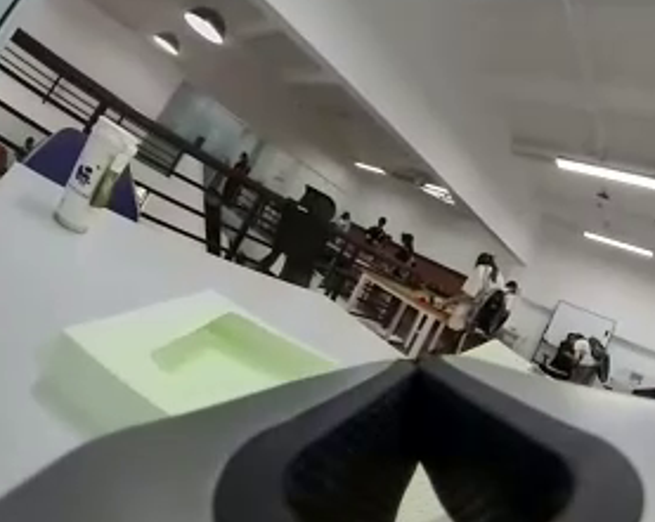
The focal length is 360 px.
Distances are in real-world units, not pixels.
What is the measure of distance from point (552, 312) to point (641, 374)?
73.87 inches

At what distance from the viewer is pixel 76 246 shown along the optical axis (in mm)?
559

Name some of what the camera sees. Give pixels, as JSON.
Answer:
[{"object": "box", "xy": [183, 357]}]

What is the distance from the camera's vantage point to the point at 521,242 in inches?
225.79

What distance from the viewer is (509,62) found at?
3.25 metres

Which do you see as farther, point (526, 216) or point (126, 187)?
point (526, 216)

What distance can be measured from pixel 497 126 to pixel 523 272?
2862 mm

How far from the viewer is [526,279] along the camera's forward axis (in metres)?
5.83

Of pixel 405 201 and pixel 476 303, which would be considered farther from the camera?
pixel 405 201

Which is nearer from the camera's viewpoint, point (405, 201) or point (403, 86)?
point (403, 86)

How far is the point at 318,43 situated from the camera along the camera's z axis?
8.232 feet

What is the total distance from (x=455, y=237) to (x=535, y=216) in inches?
68.66

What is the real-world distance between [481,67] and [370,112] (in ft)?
5.90

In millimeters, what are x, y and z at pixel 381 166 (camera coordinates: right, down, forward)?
(884, -1563, 5722)

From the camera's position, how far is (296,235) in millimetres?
2472

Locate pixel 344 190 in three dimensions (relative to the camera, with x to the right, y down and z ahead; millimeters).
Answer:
(275, -1240, 6210)

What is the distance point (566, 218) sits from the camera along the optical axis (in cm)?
553.4

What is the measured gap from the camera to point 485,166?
4.54 meters
